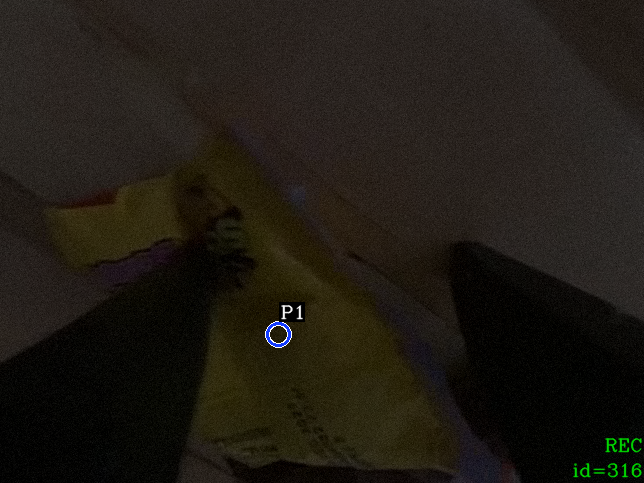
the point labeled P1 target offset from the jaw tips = 0.012 m left, then 0.004 m down, then 0.016 m back.
